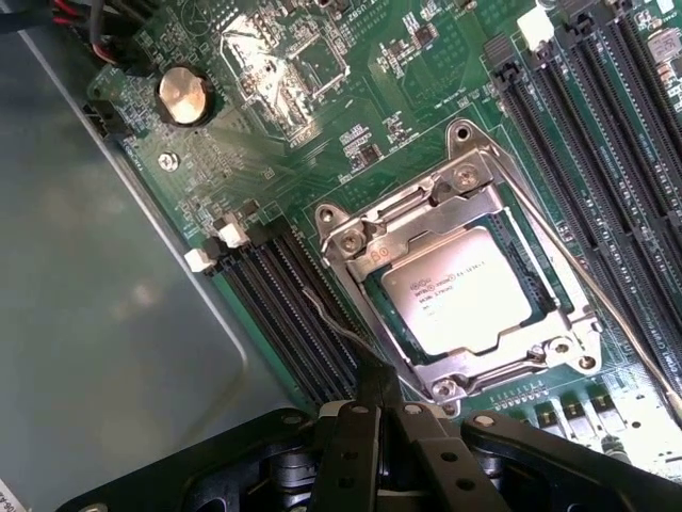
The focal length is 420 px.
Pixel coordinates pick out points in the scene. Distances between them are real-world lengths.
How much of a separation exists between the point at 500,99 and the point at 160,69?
0.12 metres

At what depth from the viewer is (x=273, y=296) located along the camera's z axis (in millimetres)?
173

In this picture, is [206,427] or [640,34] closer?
[640,34]

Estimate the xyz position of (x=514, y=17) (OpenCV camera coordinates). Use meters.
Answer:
(0.052, -0.072, 0.123)

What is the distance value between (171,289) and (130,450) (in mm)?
62

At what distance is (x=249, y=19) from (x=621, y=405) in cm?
19.3

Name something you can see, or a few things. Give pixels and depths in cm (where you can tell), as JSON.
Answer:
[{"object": "thin bent wire locking lever", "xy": [321, 309]}, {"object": "round silvery coin battery", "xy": [182, 94], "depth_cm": 15.4}, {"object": "green motherboard", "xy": [415, 96], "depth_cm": 13.8}]

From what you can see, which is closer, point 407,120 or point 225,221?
point 407,120

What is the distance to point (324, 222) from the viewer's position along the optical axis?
16.0 cm

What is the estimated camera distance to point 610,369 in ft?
0.49

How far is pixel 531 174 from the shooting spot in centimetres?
13.5

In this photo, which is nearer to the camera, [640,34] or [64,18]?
[640,34]

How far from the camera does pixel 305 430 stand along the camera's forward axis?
0.10 m

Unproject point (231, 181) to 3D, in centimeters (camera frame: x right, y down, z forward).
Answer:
(-4.3, -3.1, 16.6)

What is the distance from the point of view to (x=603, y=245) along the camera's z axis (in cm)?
13.2

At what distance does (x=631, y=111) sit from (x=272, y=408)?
170 millimetres

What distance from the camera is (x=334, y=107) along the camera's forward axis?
146 millimetres

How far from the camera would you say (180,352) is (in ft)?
0.52
